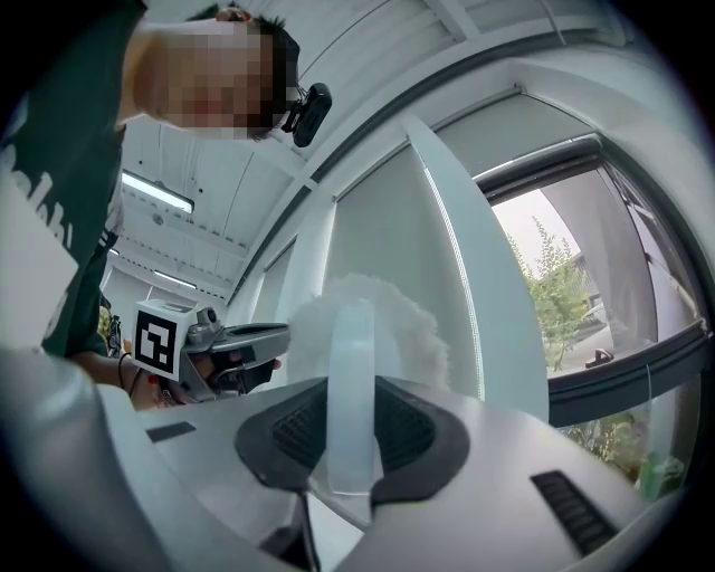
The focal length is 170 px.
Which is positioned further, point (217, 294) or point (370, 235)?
point (217, 294)

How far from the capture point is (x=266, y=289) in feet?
7.080

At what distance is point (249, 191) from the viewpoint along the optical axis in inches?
62.83

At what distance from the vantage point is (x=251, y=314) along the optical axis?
2281 millimetres

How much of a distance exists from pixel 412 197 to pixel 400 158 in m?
0.466

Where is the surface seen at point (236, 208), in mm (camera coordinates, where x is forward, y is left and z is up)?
(1789, 1536, 1047)

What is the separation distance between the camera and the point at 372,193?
39.10 inches

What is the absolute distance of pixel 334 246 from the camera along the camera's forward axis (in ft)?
3.594

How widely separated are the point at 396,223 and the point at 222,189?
6.899 feet

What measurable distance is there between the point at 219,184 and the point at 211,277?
2.979m

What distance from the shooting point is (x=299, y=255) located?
1.031m

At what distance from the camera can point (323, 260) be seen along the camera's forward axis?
110.4 cm

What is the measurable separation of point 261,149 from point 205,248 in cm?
253.4

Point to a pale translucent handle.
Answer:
(352, 336)

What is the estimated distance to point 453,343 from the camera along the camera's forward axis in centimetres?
40.1

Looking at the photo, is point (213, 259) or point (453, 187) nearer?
point (453, 187)

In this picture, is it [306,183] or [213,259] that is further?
[213,259]

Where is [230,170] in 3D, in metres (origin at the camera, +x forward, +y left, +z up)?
(1.327, 1.323, 1.263)
